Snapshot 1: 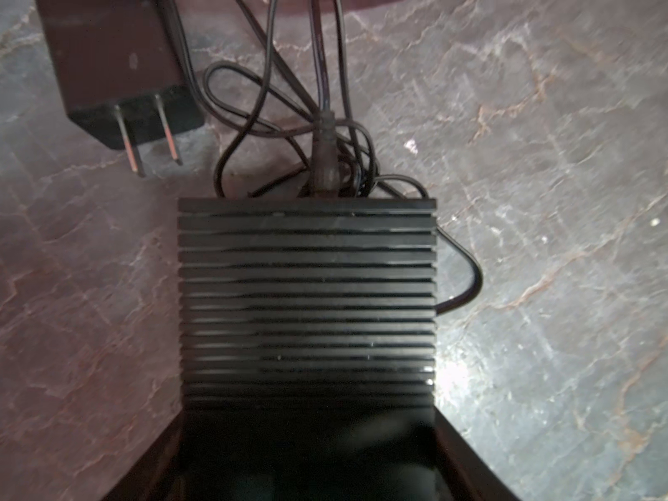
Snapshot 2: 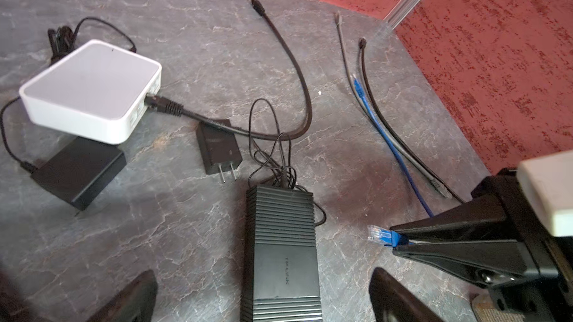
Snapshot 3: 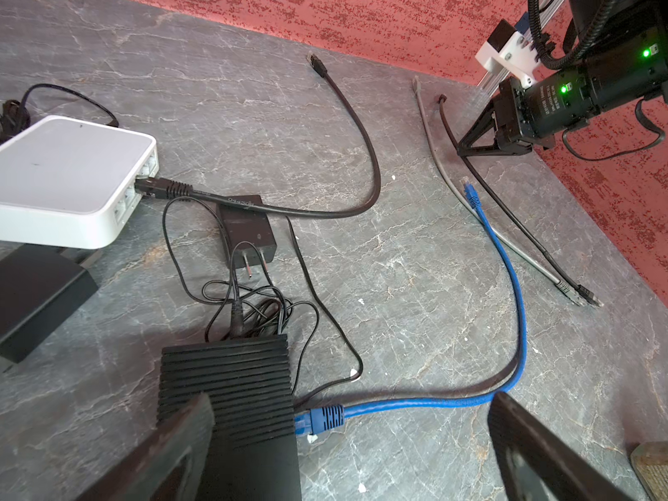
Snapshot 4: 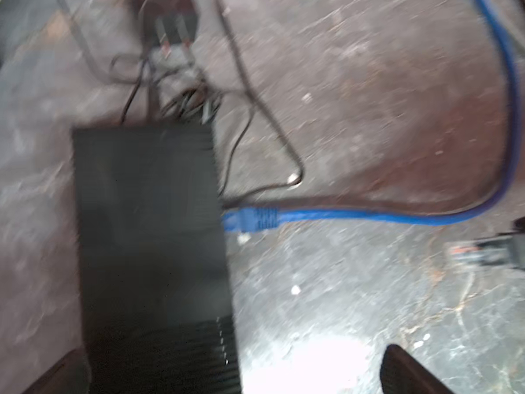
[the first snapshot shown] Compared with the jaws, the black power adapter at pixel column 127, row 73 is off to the left.
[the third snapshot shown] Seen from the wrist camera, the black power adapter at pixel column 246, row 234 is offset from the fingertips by 3.0 inches left.
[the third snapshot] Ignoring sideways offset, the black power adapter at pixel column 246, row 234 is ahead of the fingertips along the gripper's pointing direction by 5.3 inches.
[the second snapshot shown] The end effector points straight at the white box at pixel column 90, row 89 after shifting 5.4 inches left and 2.2 inches up.
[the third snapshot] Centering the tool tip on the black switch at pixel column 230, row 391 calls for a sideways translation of 2.5 inches left.
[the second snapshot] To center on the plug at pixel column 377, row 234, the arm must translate right.
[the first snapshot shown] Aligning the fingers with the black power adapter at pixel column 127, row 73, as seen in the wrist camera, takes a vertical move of 3.7 inches up.
